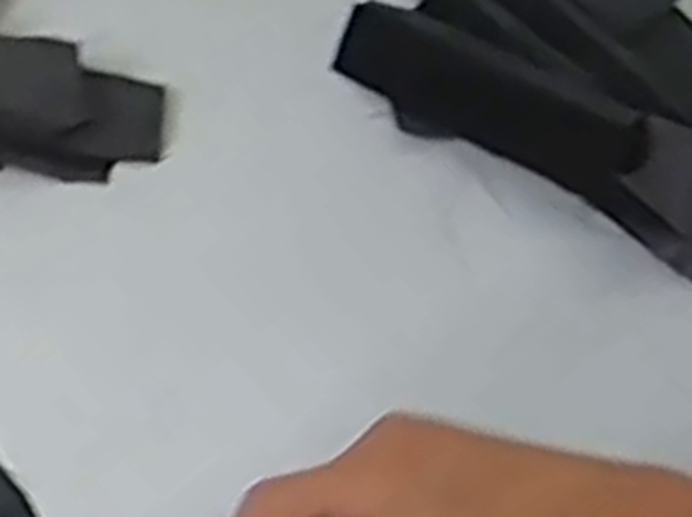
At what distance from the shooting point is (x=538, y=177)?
0.650 m

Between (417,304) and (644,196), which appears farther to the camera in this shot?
(417,304)

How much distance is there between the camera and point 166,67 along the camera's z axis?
2.265 feet

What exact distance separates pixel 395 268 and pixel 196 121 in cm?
12.4

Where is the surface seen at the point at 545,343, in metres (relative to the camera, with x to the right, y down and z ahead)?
(0.096, 0.041, 0.672)

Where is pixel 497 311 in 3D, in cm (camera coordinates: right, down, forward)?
(7.3, 2.6, 67.4)

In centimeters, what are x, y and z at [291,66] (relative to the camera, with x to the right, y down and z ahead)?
(-2.8, -9.7, 68.5)

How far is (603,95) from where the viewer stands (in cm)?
64.5

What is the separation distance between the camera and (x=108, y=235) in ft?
2.203

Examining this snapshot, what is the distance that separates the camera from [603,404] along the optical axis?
2.220 feet

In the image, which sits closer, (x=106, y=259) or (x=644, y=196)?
(x=644, y=196)

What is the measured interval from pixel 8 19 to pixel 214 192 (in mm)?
141

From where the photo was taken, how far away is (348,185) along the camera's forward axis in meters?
0.677

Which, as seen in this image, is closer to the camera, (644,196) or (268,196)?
(644,196)

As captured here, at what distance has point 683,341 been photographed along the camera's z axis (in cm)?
65.6

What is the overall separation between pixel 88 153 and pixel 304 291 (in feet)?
0.419

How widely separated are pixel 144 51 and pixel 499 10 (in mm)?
181

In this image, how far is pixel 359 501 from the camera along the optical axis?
0.398 m

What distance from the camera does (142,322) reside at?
675 mm

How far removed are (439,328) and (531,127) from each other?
112mm

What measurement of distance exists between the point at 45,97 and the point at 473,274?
0.729ft
